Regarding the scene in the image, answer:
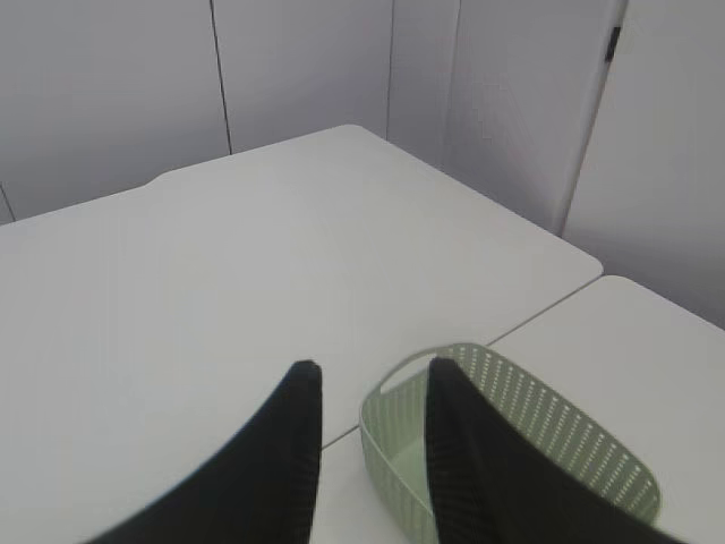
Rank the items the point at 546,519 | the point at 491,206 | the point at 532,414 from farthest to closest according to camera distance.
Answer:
the point at 491,206, the point at 532,414, the point at 546,519

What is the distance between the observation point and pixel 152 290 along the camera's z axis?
690mm

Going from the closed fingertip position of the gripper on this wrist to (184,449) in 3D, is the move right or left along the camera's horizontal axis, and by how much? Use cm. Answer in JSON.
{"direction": "left", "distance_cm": 16.6}

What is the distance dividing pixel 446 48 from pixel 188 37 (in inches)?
17.70

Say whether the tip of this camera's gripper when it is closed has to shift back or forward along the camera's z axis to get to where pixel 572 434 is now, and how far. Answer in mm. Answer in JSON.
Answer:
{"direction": "forward", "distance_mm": 340}

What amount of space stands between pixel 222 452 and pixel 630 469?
1.390ft

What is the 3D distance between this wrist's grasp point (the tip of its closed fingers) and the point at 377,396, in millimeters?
357

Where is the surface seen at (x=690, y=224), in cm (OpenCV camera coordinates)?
(40.3, -3.5, 69.2)

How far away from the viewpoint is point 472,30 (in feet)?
3.119

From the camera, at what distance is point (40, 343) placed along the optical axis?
613mm

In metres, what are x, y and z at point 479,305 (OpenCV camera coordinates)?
(0.144, 0.064, 0.689)

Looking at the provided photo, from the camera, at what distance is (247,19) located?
0.934 metres

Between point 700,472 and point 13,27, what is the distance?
3.138 feet

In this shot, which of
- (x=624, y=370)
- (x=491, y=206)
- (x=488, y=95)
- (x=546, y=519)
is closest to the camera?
(x=546, y=519)

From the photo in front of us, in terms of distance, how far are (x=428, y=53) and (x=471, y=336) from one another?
639 mm

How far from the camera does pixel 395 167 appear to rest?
97.8cm

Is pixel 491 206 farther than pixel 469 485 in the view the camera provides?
Yes

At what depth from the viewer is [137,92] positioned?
0.892m

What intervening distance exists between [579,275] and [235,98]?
0.650 meters

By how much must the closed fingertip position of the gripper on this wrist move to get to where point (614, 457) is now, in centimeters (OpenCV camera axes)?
(19.1, 12.5, 31.1)

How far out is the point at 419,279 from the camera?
72.6cm

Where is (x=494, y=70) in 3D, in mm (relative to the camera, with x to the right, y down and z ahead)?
(216, -300, 920)

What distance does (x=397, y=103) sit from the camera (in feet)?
3.947

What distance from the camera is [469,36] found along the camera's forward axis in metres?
0.965

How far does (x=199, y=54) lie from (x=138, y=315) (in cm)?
47.8

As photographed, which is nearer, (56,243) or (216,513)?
(216,513)

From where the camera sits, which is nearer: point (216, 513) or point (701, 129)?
point (216, 513)
